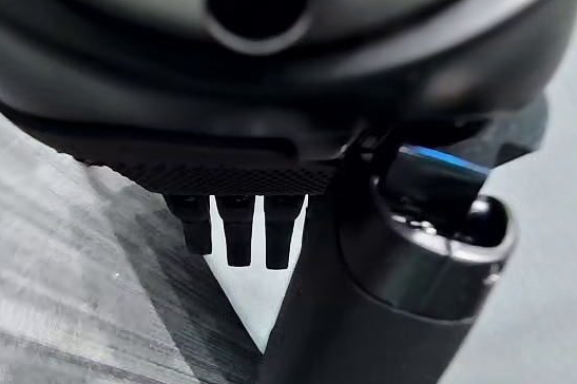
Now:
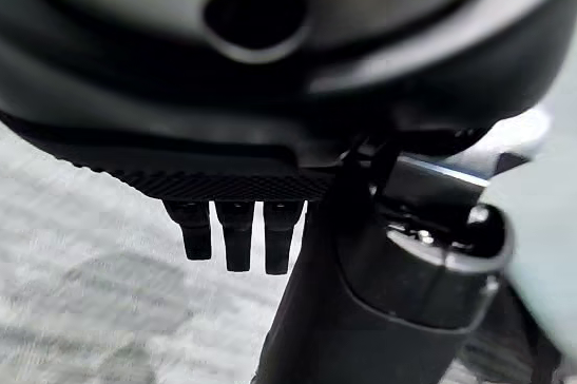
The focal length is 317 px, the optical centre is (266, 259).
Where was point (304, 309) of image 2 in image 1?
on the gripper
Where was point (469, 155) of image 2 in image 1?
moved
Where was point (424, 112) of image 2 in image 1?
on the gripper
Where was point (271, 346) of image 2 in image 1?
on the gripper
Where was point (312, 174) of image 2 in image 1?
on the gripper
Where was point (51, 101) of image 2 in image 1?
on the gripper
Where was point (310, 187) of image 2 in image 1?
on the gripper
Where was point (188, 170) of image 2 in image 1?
on the gripper
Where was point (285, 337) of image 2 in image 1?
on the gripper
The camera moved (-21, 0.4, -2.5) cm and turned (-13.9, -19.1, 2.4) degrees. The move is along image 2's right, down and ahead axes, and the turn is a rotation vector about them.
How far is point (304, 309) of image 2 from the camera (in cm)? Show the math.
Same point in image 1: it moves with the camera, so can't triangulate
Depth by eye ≈ 6.0 cm
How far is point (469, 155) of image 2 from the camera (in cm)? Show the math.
Same point in image 1: it moved, so can't triangulate
Depth by eye ≈ 5.2 cm
